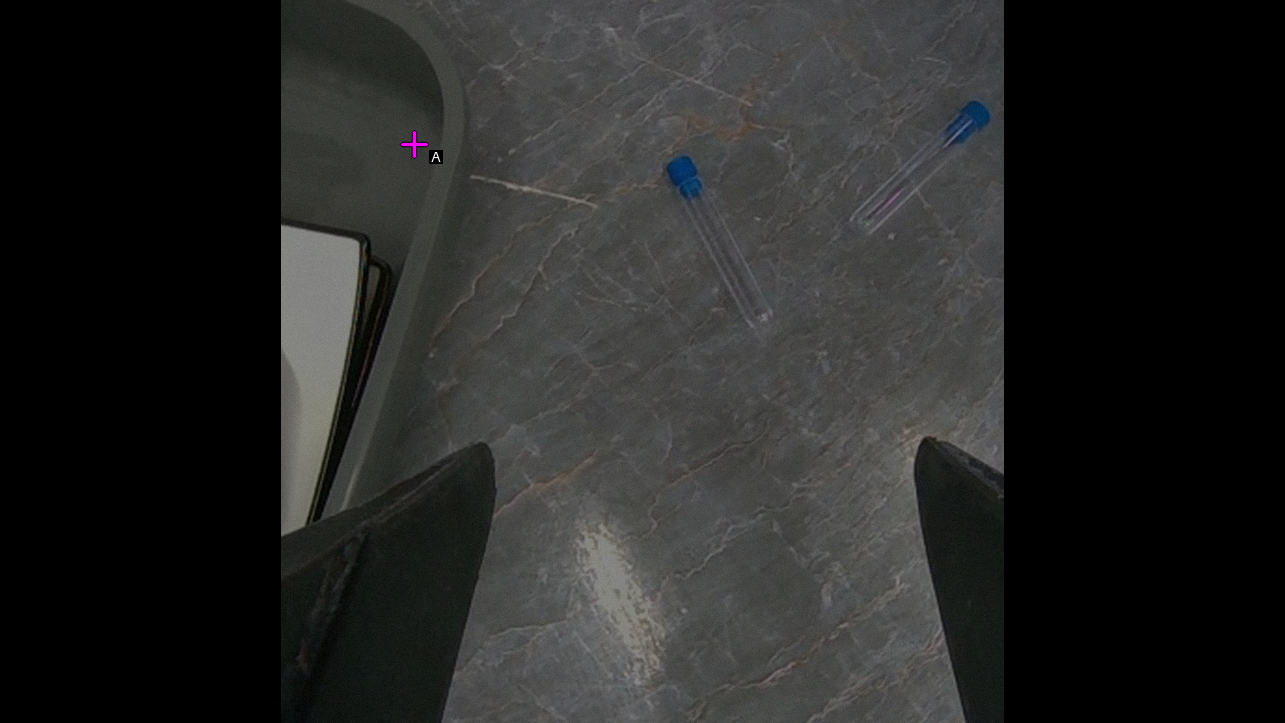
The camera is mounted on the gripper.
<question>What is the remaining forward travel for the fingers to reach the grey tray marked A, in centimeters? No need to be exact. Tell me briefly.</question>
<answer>The grey tray marked A: 22 centimeters.</answer>
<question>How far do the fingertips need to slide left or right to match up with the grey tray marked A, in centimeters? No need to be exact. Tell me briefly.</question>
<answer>Approximately 14 centimeters left.</answer>
